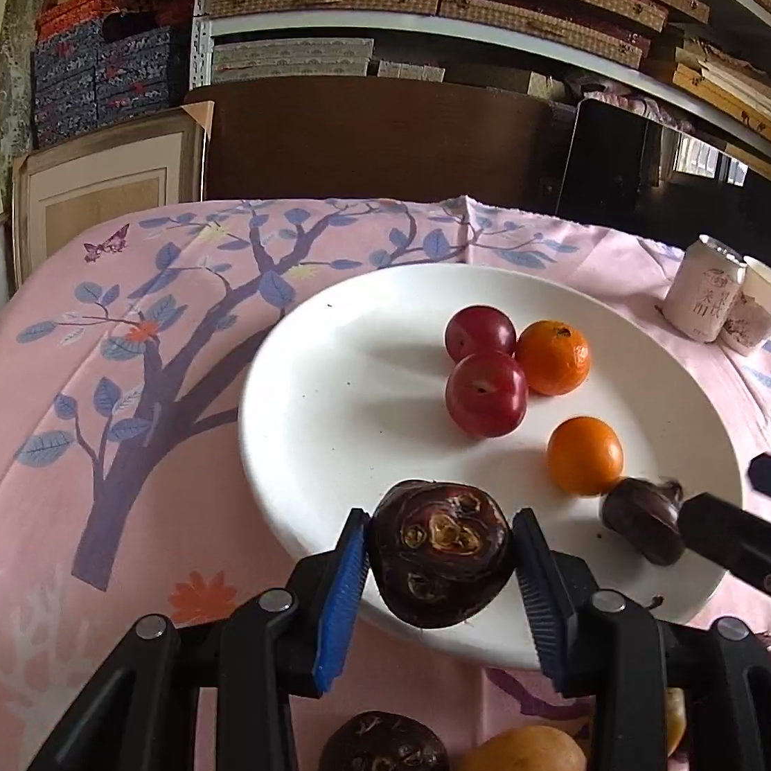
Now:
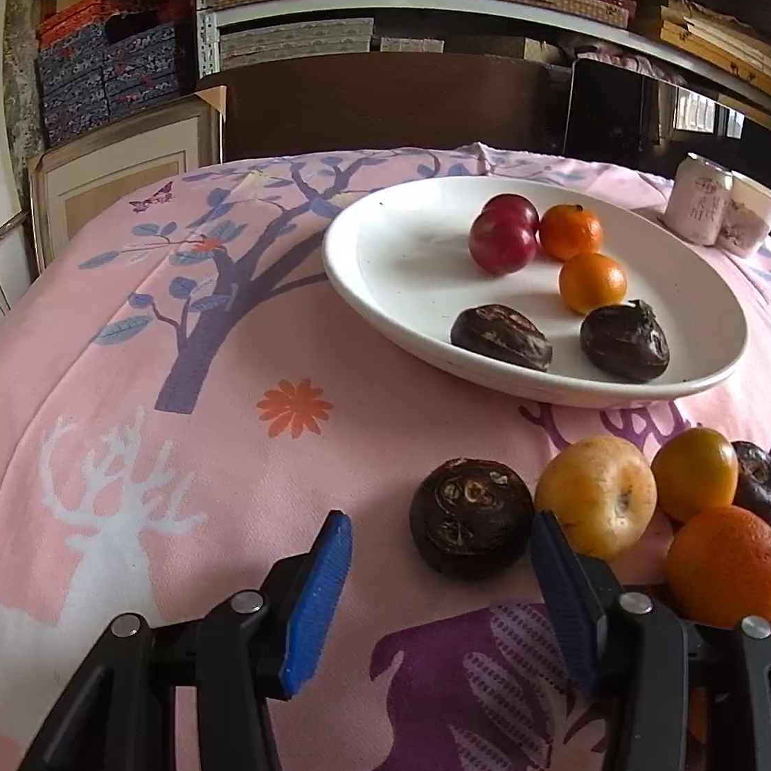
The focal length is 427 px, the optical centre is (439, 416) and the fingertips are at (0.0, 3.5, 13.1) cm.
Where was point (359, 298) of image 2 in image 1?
[262, 485]
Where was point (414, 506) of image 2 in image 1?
[322, 764]
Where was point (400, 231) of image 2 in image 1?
[349, 345]
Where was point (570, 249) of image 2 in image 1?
[551, 385]
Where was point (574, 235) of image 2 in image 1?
[556, 369]
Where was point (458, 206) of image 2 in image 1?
[426, 304]
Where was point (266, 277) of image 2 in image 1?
[191, 399]
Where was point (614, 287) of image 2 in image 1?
[613, 465]
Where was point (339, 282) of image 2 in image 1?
[246, 450]
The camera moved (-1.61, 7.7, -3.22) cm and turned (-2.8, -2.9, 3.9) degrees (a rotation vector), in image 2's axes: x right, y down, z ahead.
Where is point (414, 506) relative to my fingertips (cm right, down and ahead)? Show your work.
In image 1: (322, 764)
Lens distortion: too large to triangulate
Depth by eye ≈ 13.6 cm
Right of the camera = (x − centre x) × depth ÷ focal length = (414 − 439) × 13.6 ÷ 427 = -0.8 cm
Down from the camera = (y − centre y) × depth ÷ focal length = (506 − 416) × 13.6 ÷ 427 = 2.9 cm
From the fingertips = (right, down, depth) − fingertips = (-0.8, 2.9, 13.6) − (0.0, 3.5, 13.1) = (-0.8, -0.6, 0.5) cm
Between the fingers? maybe
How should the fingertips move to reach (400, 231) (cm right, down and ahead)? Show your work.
In image 1: (349, 345)
Lens distortion: too large to triangulate
Depth by eye ≈ 27.2 cm
Right of the camera ≈ -2.6 cm
Down from the camera ≈ -12.7 cm
From the fingertips = (right, down, depth) − fingertips = (-2.6, -12.7, 27.2) − (0.0, 3.5, 13.1) = (-2.6, -16.2, 14.1) cm
Between the fingers? no
